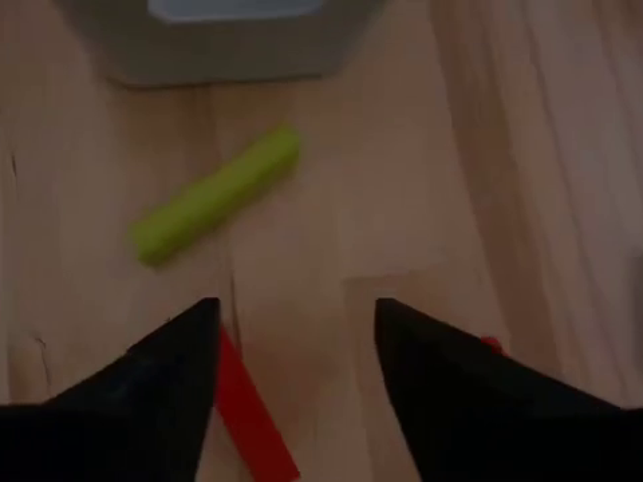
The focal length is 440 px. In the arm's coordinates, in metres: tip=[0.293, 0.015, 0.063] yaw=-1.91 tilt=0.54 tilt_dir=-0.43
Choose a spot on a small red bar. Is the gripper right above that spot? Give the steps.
Small red bar: pixel (253, 414)
Where the gripper would land: (276, 318)
Offset right in the picture ≈ -0.010 m
Offset up in the picture ≈ -0.035 m
Picture right, in the arm's axes = (cos(yaw), sin(yaw)) = (cos(-1.91), sin(-1.91)) = (-0.333, -0.943)
Picture up, in the arm's axes = (-sin(yaw), cos(yaw)) = (0.943, -0.333)
Move = offset right × picture right + offset up × picture up = -0.010 × (-0.333, -0.943) + (-0.035) × (0.943, -0.333) = (-0.030, 0.021) m
Goal = tip + move = (0.293, 0.015) + (-0.030, 0.021) = (0.263, 0.036) m
Distance to move = √((-0.030)² + 0.021²) = 0.037 m
Lined up (within 0.02 m)? 0.037 ≥ 0.02, so no
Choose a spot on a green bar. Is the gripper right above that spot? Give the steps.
Green bar: pixel (217, 194)
Where the gripper would land: (276, 318)
Offset right in the picture ≈ -0.024 m
Offset up in the picture ≈ 0.048 m
Picture right, in the arm's axes = (cos(yaw), sin(yaw)) = (cos(-1.91), sin(-1.91)) = (-0.333, -0.943)
Picture up, in the arm's axes = (-sin(yaw), cos(yaw)) = (0.943, -0.333)
Move = offset right × picture right + offset up × picture up = -0.024 × (-0.333, -0.943) + 0.048 × (0.943, -0.333) = (0.053, 0.007) m
Goal = tip + move = (0.293, 0.015) + (0.053, 0.007) = (0.346, 0.022) m
Distance to move = √(0.053² + 0.007²) = 0.053 m
Lined up (within 0.02 m)? 0.053 ≥ 0.02, so no
